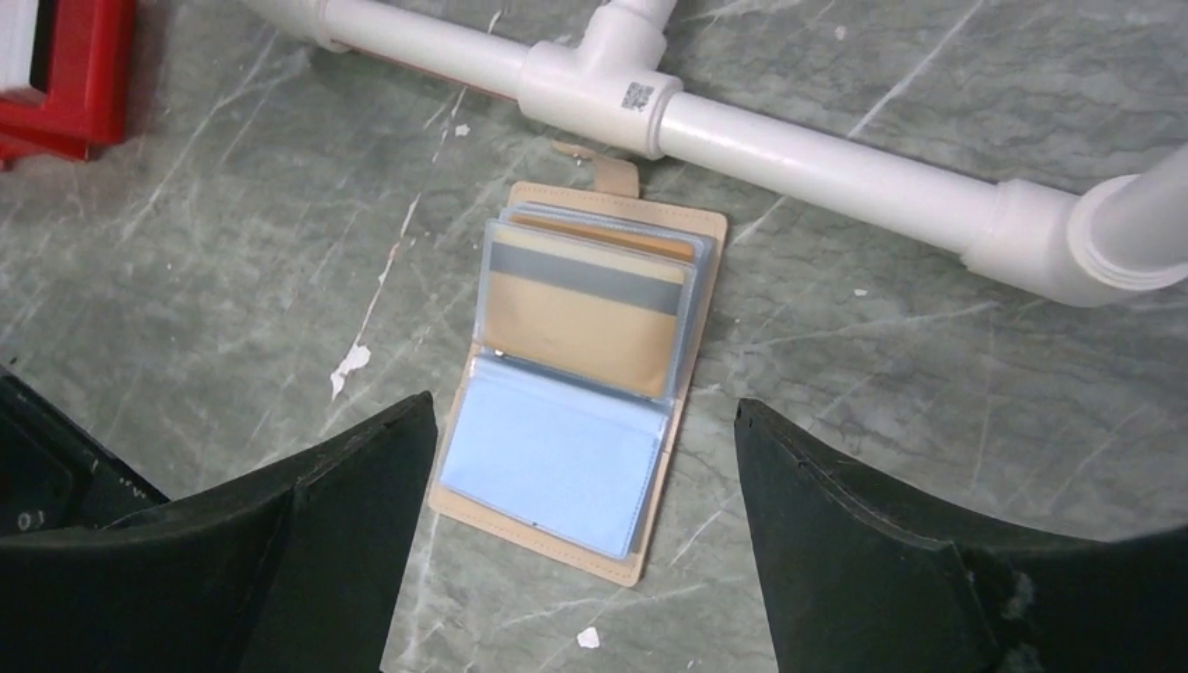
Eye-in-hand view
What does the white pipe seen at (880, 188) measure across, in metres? Something like 0.024 metres.
